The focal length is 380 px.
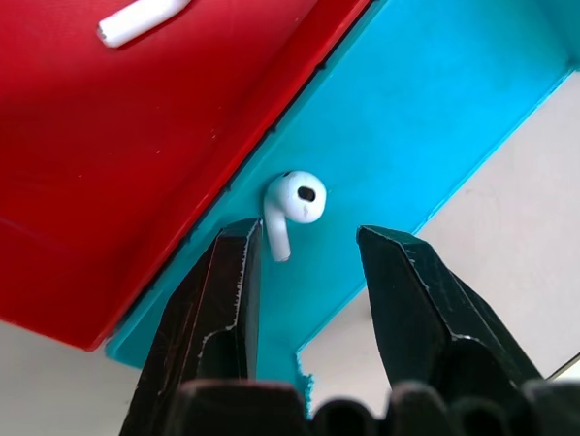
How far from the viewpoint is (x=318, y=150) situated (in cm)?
11.5

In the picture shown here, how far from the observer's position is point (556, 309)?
0.180m

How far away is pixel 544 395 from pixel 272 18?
0.326 feet

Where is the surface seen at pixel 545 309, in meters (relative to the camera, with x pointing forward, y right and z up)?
(0.178, 0.118, -0.042)

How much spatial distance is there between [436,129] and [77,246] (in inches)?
4.61

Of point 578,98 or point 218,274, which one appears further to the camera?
point 578,98

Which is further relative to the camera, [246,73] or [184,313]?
[246,73]

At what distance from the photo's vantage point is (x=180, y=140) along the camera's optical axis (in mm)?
109

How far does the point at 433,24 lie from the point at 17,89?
0.366 ft

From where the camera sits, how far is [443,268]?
0.074 m

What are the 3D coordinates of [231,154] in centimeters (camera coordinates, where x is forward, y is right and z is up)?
(8.9, -1.4, 1.5)

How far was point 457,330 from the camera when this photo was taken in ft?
0.206

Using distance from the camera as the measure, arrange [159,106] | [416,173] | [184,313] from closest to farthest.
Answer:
[184,313], [159,106], [416,173]

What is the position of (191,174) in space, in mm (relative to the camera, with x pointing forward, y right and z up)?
(110, -28, 13)

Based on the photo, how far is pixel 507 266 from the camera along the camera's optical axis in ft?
0.524

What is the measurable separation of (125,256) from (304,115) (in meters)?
0.069

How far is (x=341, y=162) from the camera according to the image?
0.119 m

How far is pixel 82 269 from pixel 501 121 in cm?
14.0

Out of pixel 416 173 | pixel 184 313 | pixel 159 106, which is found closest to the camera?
pixel 184 313

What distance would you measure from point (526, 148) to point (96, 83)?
0.138 meters

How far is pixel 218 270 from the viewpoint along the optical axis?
7.6cm

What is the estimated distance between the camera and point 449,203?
13.8 cm

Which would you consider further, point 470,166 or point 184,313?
point 470,166
